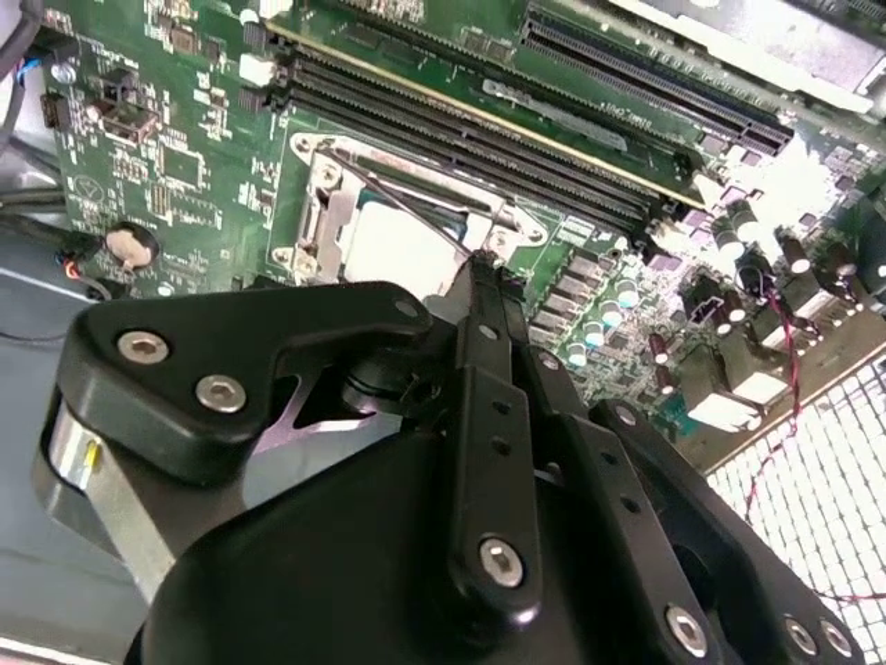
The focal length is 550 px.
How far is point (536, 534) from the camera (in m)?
0.069
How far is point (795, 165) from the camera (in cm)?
18.2
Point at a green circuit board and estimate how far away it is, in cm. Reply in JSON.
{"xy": [213, 180], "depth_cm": 21.8}
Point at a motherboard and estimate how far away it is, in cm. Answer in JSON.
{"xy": [251, 142], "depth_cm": 20.4}
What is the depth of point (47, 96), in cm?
19.9
